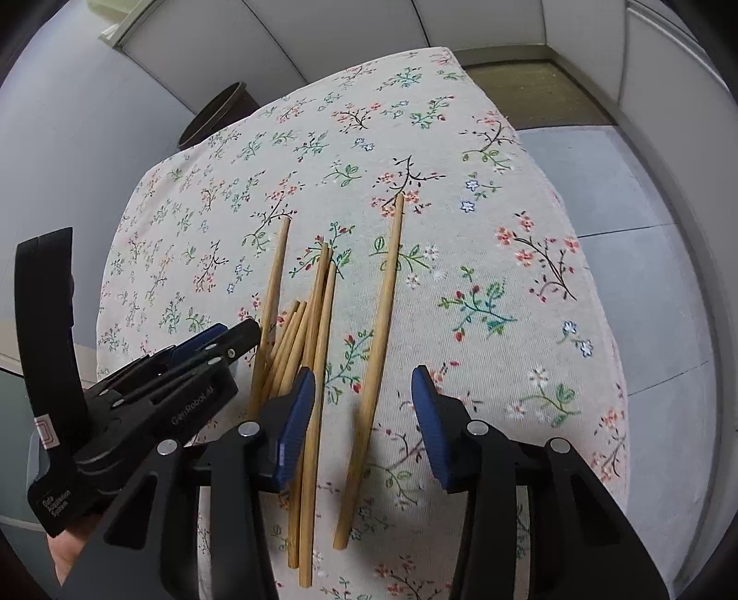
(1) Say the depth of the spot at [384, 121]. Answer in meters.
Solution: 0.222 meters
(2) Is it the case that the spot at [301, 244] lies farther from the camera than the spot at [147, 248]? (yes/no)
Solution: No
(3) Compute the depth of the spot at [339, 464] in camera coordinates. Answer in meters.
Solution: 0.155 meters
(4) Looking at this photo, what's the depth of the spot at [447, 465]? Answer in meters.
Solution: 0.064 meters
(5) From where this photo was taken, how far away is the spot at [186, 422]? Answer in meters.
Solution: 0.090 meters
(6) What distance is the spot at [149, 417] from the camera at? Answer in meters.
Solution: 0.074 meters
